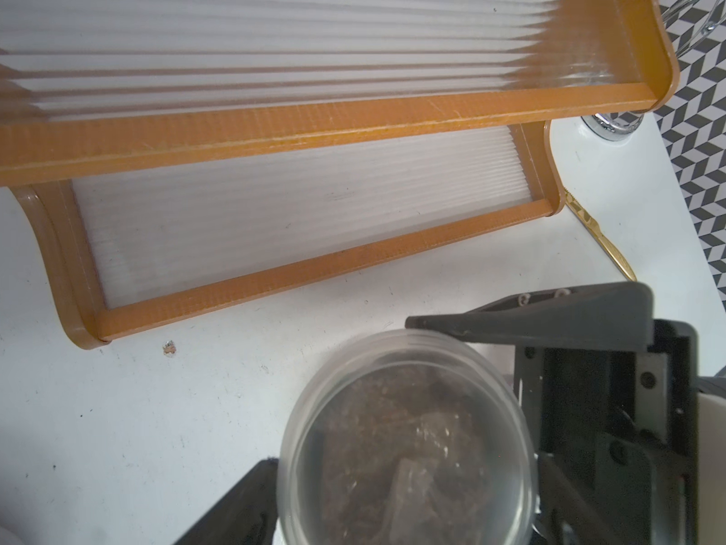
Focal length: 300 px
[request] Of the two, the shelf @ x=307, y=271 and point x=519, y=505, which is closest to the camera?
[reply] When the shelf @ x=307, y=271 and point x=519, y=505 are compared by distance to the camera, the closer is point x=519, y=505.
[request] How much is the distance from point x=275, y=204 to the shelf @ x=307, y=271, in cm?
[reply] Point x=275, y=204 and the shelf @ x=307, y=271 are 7.6 centimeters apart.
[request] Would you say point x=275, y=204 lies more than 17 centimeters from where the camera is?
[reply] Yes
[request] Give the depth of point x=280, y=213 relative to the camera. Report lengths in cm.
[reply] Point x=280, y=213 is at a depth of 31.6 centimeters.
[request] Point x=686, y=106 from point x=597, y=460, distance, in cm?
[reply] Going straight from point x=686, y=106 to point x=597, y=460 covers 73.3 centimeters.
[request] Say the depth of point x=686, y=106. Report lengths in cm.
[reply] The camera sees point x=686, y=106 at a depth of 51.3 centimeters.
